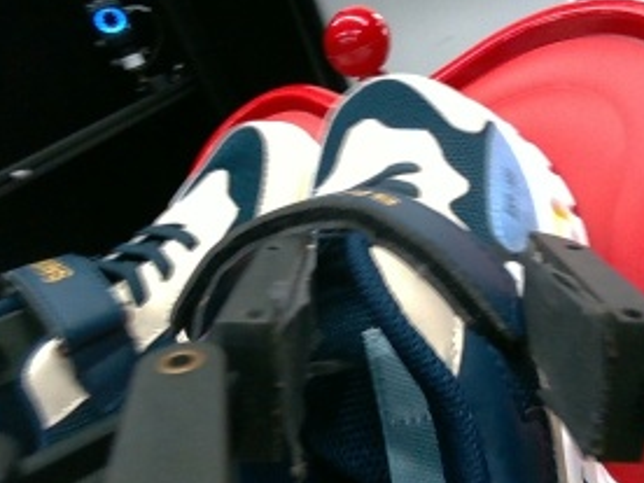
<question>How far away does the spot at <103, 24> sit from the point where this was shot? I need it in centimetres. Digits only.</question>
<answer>117.6</answer>
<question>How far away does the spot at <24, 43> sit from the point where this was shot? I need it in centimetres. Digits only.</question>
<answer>109.5</answer>
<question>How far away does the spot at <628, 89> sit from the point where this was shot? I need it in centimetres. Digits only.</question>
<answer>17.5</answer>
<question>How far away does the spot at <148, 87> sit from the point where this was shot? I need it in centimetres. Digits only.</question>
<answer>127.9</answer>
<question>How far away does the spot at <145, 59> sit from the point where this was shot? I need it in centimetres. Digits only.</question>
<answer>126.4</answer>
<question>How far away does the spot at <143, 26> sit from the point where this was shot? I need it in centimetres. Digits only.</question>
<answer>125.1</answer>
